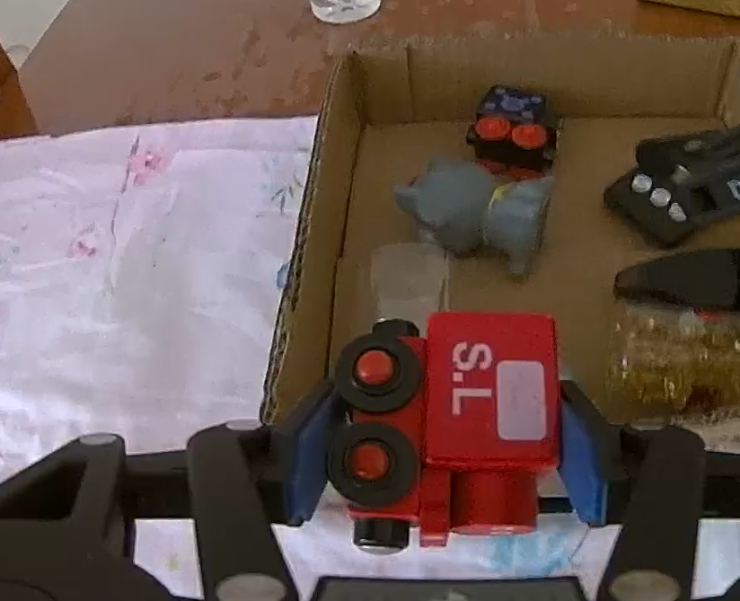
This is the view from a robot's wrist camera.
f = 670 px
The surface at <241, 320> further away than the surface at <502, 471>?
Answer: Yes.
depth of the surface at <562, 455>
Reply in plain English.
Answer: The distance from the camera to the surface at <562, 455> is 0.123m.
Depth check: which is nearer the camera, the surface at <401, 374> or the surface at <13, 289>? Reply in plain English.
Answer: Between the surface at <401, 374> and the surface at <13, 289>, the one closer to the camera is the surface at <401, 374>.
what is distance between the surface at <401, 374> and the surface at <13, 289>
Reply in plain English.
Answer: The surface at <401, 374> and the surface at <13, 289> are 0.351m apart.
what depth is the surface at <162, 401> at
Reply in plain English.
Answer: The distance between the camera and the surface at <162, 401> comes out to 0.333m.
Report the depth value at the surface at <54, 297>. Reply in plain English.
Answer: From the lens, the surface at <54, 297> is about 0.382m away.
